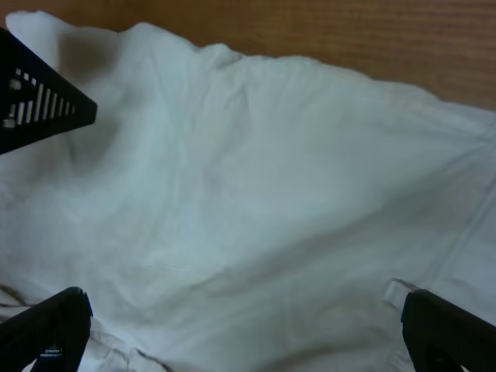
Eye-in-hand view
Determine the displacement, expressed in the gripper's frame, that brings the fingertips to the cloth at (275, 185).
Right: 0.8 inches; down: 1.1 inches; forward: 5.6 inches.
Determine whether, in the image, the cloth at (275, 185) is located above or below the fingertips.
Above.
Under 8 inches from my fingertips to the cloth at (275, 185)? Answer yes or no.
Yes.
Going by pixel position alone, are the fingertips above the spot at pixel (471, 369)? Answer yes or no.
Yes.
